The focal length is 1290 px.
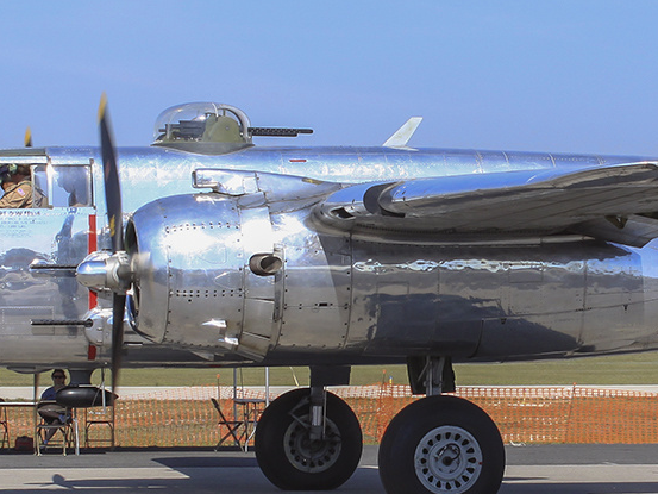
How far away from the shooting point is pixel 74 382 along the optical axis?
16.2 m

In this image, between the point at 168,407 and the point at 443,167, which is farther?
the point at 168,407

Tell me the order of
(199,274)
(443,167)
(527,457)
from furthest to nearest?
(527,457) → (443,167) → (199,274)

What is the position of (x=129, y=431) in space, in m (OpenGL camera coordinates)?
(-3.84, -3.60, -25.80)

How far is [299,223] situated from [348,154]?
238cm

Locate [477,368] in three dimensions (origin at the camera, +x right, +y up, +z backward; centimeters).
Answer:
(566, -463, -4889)

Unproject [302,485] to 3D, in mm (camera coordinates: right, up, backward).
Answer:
(-315, -2996, -16385)

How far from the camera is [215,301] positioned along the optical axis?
1282 cm

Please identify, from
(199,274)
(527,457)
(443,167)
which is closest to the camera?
(199,274)

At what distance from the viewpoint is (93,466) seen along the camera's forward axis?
19617 millimetres

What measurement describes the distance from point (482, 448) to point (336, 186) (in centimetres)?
320

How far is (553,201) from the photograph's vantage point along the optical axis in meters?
12.4

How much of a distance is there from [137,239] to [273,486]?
16.3 feet

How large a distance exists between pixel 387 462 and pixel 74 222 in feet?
14.8

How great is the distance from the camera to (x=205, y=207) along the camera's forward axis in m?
13.1

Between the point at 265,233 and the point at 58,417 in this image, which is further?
the point at 58,417

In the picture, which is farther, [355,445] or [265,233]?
[355,445]

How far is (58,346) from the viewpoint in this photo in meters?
14.8

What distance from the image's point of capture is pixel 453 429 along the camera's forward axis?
13.4 m

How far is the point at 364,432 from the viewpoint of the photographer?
2447 centimetres

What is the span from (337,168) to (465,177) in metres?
2.79

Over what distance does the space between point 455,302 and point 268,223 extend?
212cm

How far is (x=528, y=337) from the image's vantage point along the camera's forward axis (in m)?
13.8
